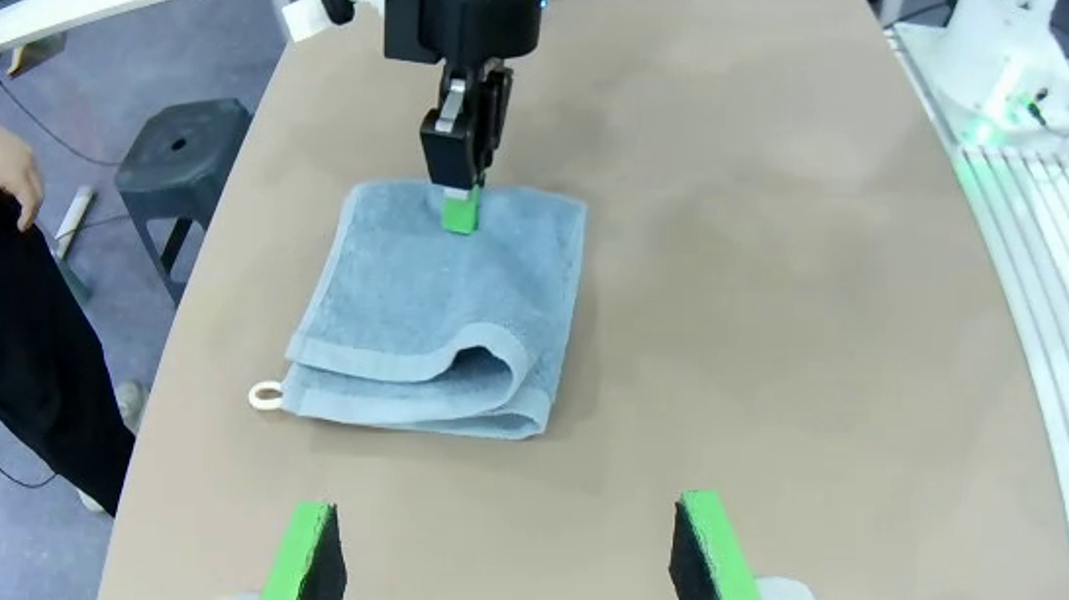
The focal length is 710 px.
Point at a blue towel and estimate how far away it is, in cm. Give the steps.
Pixel: (434, 328)
Opposite edges: (316, 294), (571, 319)
Size in the image = √((571 − 316)² + (319 − 294)²) = 256 px
True size ≈ 16.9 cm
Depth = focal length × true size / size in the image = 710 × 16.9 / 256 = 46.9 cm
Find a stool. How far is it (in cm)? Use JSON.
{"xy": [171, 175], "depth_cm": 128.1}
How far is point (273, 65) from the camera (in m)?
2.170
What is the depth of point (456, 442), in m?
0.411
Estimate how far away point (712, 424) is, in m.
0.399
